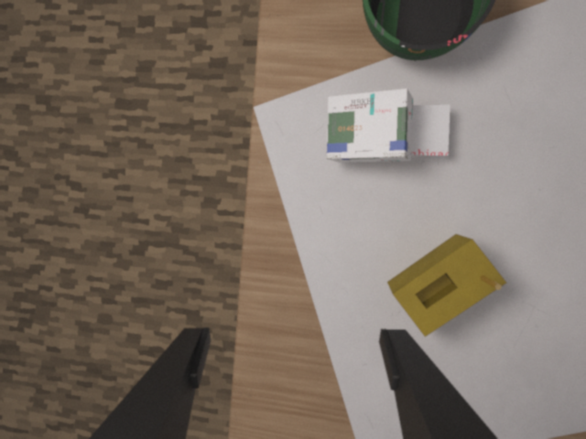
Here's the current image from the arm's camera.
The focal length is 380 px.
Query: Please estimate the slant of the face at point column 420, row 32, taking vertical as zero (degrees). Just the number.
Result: 90
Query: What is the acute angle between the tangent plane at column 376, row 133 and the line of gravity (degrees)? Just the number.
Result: 73
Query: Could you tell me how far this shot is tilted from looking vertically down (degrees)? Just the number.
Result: 9
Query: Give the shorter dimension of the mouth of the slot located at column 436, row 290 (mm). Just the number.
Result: 16
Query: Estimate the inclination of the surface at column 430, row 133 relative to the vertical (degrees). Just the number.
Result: 90
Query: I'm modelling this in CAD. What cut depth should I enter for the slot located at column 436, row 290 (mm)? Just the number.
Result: 20
